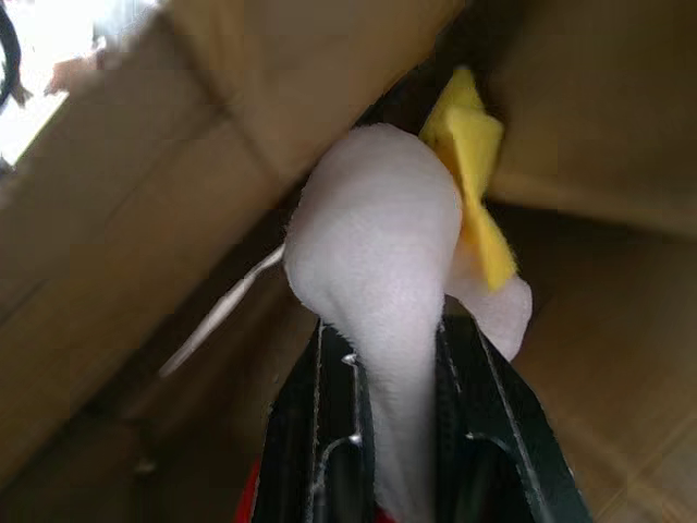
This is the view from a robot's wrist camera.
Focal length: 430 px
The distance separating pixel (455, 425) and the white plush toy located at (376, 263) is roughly 2.7 centimetres.
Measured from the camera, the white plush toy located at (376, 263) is 6.8 centimetres away.
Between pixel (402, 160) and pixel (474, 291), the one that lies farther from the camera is pixel (474, 291).
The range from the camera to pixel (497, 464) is 6.0 centimetres.
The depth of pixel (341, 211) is 7.0 centimetres.
